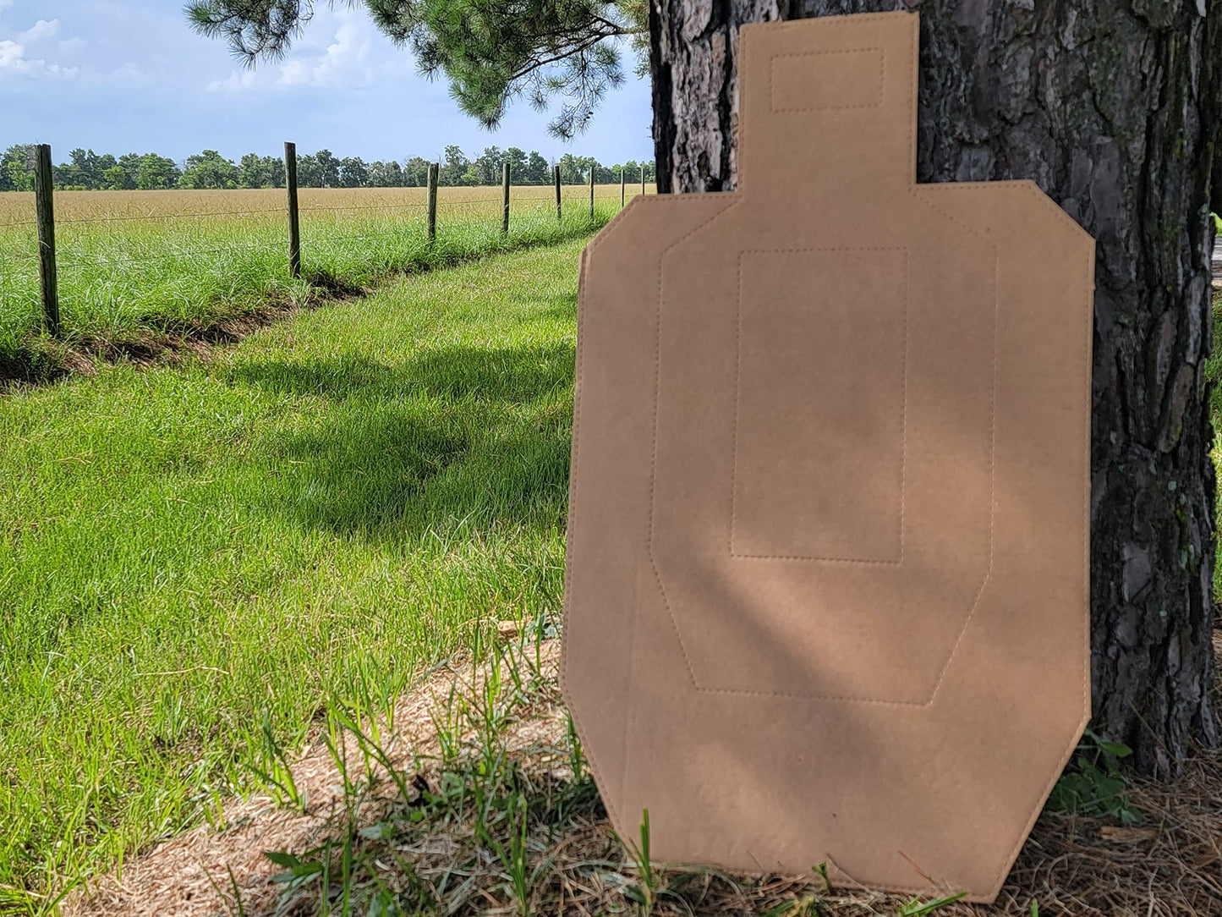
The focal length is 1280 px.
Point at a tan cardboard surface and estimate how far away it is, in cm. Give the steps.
Location: (831, 489)
Endpoints: (831, 868), (837, 19)
Apparent size = √((837 − 831)² + (868 − 19)²) = 849 px
Real size ≈ 75.5 cm
Distance = focal length × real size / apparent size = 1280 × 75.5 / 849 = 113.8 cm
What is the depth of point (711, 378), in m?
1.151
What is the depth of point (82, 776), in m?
1.389
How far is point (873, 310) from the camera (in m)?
1.136
